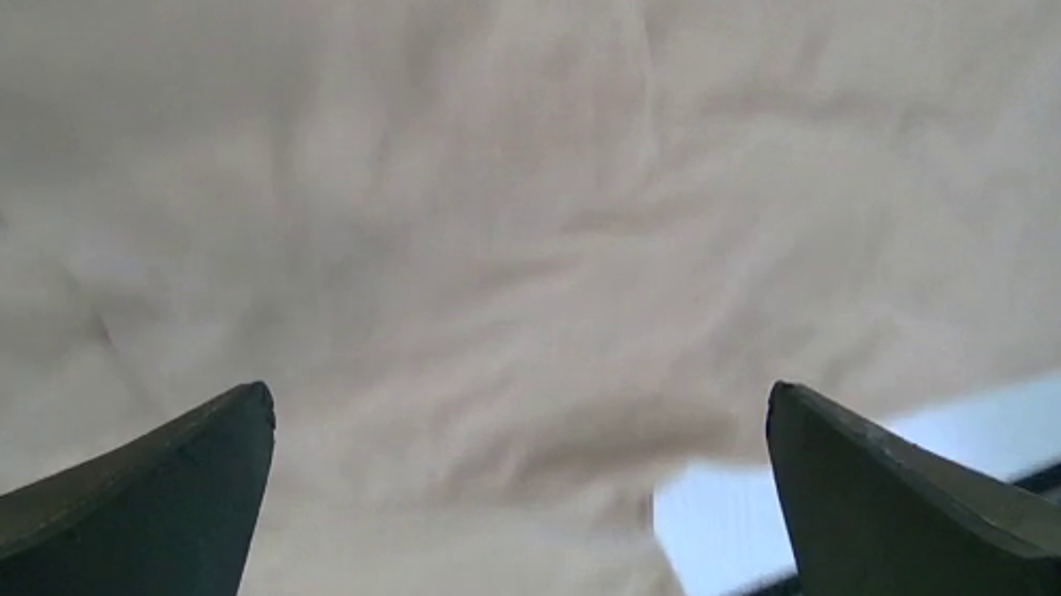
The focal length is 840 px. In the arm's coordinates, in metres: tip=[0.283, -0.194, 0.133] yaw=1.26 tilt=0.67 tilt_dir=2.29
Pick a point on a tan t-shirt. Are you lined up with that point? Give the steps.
Tan t-shirt: pixel (478, 164)
Where the gripper would land if lowered vertically: (374, 242)
Error right in the image ≈ 0.034 m
Error up in the image ≈ 0.022 m
Image right, in the arm's axes = (cos(yaw), sin(yaw)) = (cos(1.26), sin(1.26)) = (0.306, 0.952)
Image up, in the arm's axes = (-sin(yaw), cos(yaw)) = (-0.952, 0.306)
Move = error right · image right + error up · image up = 0.034 · (0.306, 0.952) + 0.022 · (-0.952, 0.306) = (-0.011, 0.039) m
Target = tip + move = (0.283, -0.194) + (-0.011, 0.039) = (0.272, -0.155) m
Length of the move = √((-0.011)² + 0.039²) = 0.041 m
Lined up (within 0.02 m)? 0.041 ≥ 0.02, so no
